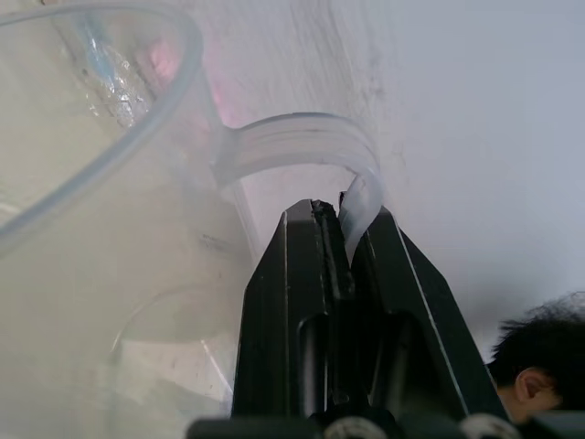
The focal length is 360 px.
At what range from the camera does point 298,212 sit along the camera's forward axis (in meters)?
0.071

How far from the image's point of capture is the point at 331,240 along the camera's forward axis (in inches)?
2.65

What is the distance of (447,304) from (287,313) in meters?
0.027

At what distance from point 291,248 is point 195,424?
0.031m

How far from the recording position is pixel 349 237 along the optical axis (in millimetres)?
67

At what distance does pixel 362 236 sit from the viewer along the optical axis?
0.066 meters

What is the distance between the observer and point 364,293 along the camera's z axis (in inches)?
2.35

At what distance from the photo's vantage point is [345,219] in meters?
0.069

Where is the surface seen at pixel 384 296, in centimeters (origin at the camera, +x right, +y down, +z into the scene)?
(1.4, 1.2, 5.5)

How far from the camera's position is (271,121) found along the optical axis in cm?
7.1

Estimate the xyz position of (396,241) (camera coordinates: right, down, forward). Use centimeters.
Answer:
(1.9, 0.5, 6.5)

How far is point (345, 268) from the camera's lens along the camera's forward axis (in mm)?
63

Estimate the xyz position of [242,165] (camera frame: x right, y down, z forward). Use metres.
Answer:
(-0.009, -0.010, 0.068)

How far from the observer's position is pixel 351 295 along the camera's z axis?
0.060 m
